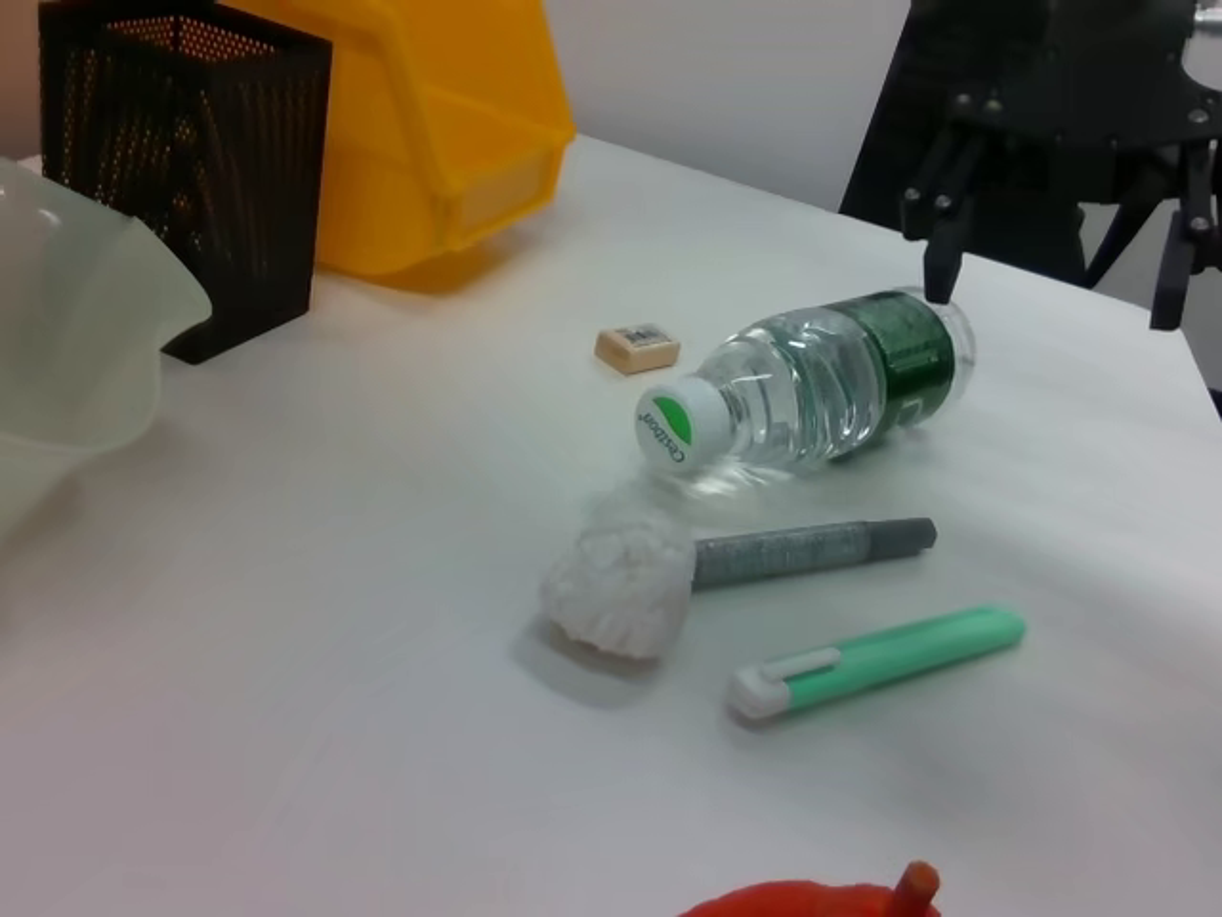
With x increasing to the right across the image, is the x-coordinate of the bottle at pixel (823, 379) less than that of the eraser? no
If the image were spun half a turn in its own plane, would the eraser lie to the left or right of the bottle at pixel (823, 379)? right
